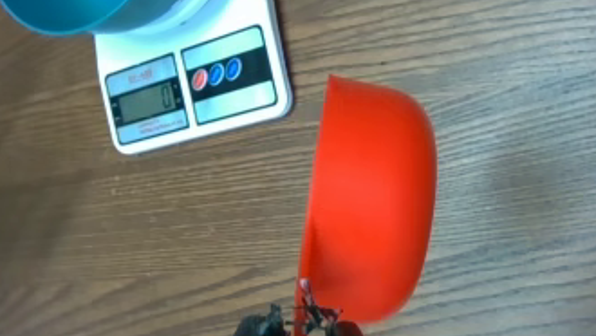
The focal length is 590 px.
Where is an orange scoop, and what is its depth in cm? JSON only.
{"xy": [372, 177], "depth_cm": 12.3}
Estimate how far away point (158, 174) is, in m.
0.45
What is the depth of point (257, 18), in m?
0.39
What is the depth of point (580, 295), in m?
0.32
